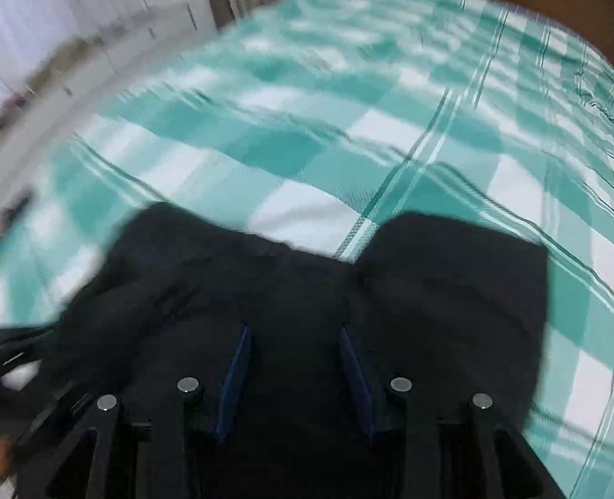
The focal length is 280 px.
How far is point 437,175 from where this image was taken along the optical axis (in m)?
0.264

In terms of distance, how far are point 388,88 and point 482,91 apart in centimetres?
19.4

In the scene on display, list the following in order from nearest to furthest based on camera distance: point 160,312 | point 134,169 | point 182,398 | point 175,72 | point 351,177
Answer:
1. point 182,398
2. point 160,312
3. point 351,177
4. point 134,169
5. point 175,72

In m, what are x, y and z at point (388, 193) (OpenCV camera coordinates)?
(0.076, -0.053, 0.254)

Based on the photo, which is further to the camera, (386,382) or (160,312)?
(160,312)

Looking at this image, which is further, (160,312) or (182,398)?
(160,312)

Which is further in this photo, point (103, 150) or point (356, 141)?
point (103, 150)

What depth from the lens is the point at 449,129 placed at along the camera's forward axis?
0.993 ft

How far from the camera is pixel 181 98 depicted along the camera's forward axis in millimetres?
387

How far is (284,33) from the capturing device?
524 mm

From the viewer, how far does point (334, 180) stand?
264 mm

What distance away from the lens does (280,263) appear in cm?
19.1

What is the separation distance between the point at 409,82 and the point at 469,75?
0.176 m

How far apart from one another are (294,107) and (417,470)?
37.7 centimetres

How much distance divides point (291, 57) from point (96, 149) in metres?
0.391

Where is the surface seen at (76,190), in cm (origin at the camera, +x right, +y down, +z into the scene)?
(-35.5, -9.6, 32.0)

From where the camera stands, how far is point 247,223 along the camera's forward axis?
246 millimetres

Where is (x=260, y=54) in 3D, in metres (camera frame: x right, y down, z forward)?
(-0.085, -0.382, 0.446)

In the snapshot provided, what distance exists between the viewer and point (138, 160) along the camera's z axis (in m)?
0.322

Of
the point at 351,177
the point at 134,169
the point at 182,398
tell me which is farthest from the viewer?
the point at 134,169

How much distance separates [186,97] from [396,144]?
34.2 centimetres

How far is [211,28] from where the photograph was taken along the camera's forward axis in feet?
4.529

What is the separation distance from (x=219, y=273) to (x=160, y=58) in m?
1.799
